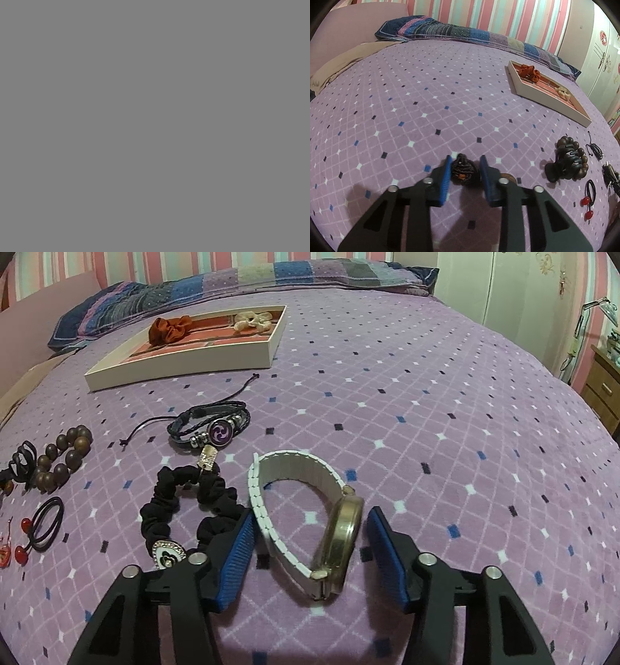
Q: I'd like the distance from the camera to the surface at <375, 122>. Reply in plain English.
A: Estimated at 13.9 centimeters.
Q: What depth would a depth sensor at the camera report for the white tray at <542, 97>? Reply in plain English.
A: The depth is 25.0 centimeters.
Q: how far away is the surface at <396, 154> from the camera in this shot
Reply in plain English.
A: Its depth is about 11.5 centimeters.
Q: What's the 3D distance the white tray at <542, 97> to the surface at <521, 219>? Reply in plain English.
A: About 29.4 centimeters apart.
